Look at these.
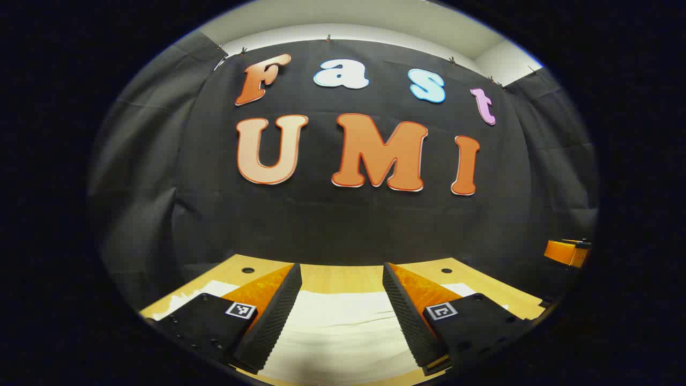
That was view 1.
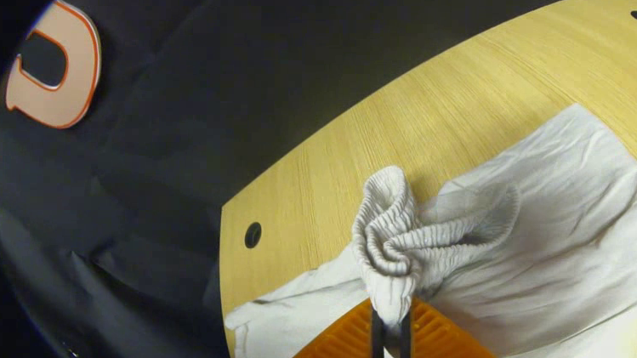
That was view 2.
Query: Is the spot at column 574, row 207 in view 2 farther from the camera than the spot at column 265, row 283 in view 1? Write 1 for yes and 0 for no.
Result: 1
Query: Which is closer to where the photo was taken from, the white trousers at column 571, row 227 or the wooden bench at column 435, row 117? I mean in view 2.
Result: the white trousers
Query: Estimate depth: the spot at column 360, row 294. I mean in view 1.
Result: 0.479 meters
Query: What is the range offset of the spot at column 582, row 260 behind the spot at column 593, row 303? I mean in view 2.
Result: 0.023 meters
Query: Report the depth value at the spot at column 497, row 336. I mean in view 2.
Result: 0.123 meters
